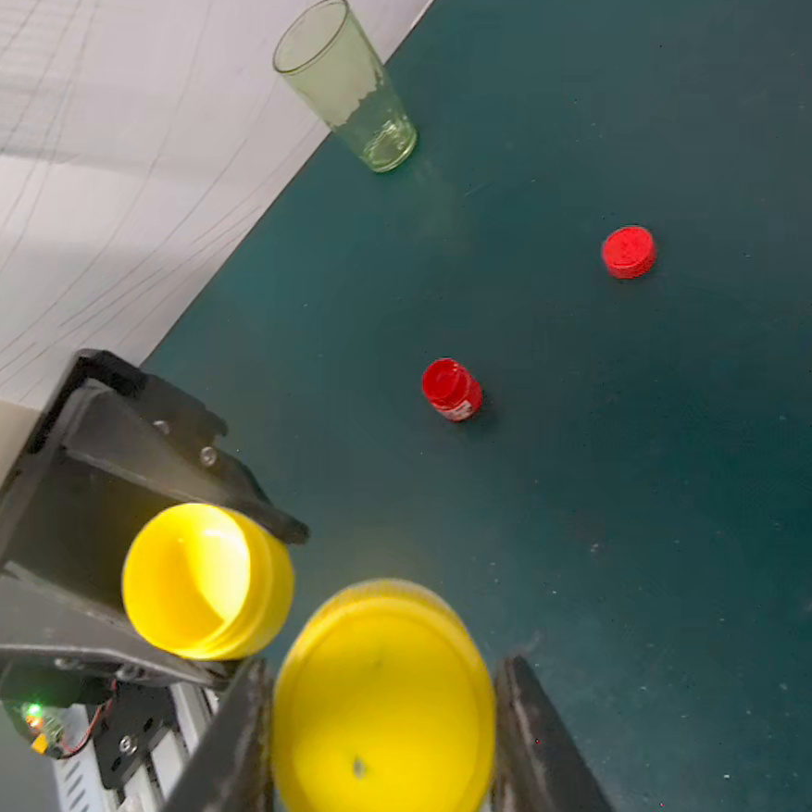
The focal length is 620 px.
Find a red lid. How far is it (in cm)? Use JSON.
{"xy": [628, 250], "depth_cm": 42.6}
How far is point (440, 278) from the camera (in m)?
0.52
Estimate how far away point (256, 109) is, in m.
0.68
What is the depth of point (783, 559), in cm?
30.9
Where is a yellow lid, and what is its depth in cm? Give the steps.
Pixel: (381, 693)
Edges: (273, 725), (494, 725)
Size in the image = 494 - 273 = 221 px
Actual size ≈ 3.0 cm
Distance from the camera = focal length · actual size / size in the image = 620 · 3.0 / 221 = 8.4 cm
